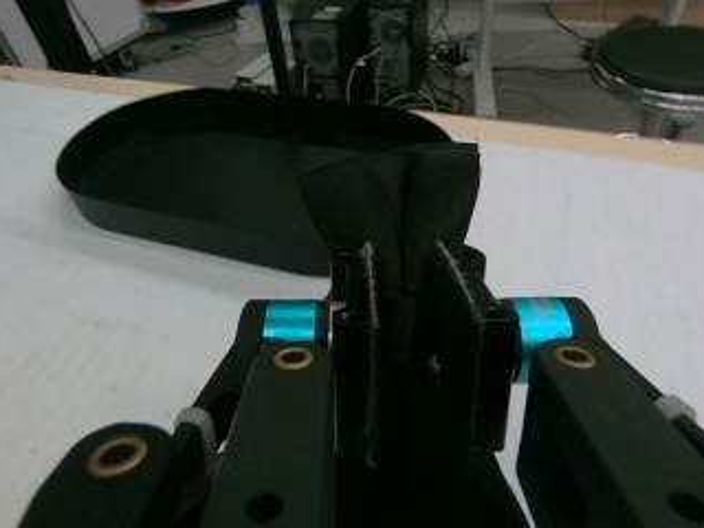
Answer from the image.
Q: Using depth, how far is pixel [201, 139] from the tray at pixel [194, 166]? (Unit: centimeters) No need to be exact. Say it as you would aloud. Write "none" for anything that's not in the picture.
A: four centimetres
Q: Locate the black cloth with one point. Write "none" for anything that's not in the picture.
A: [394, 199]
